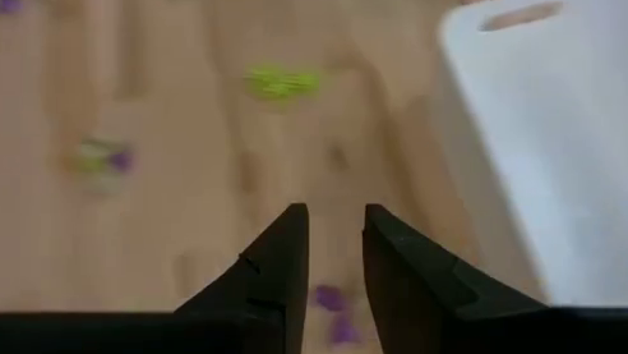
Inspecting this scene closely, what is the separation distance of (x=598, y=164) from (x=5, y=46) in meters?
0.471

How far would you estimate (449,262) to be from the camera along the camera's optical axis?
0.075 m

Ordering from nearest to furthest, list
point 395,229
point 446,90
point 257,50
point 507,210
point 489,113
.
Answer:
1. point 395,229
2. point 507,210
3. point 446,90
4. point 489,113
5. point 257,50

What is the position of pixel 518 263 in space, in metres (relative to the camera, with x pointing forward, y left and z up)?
(0.226, -0.109, -0.046)

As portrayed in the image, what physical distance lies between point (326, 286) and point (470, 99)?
14.7 centimetres

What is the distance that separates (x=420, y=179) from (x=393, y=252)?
225 millimetres

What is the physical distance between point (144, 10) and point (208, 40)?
66 millimetres

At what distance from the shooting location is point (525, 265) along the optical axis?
8.61 inches

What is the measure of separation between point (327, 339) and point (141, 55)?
25.8 cm

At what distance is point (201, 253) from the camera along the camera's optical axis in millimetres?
282

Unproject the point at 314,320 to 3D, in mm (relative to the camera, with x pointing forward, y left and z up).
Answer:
(270, 0, -91)

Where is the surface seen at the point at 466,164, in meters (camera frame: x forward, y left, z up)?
(0.260, -0.095, 0.008)

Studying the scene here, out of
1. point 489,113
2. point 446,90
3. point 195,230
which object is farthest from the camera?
point 489,113

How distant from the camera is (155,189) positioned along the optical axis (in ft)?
0.972

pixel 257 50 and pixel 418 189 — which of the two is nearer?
pixel 418 189

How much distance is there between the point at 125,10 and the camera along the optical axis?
344 mm

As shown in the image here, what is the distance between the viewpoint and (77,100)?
1.042 ft

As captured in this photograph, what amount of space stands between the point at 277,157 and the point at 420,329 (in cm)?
23.9

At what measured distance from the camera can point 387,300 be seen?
0.088 m

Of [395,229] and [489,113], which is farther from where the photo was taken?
[489,113]

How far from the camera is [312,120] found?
1.024 ft

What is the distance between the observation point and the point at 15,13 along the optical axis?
34.3 centimetres
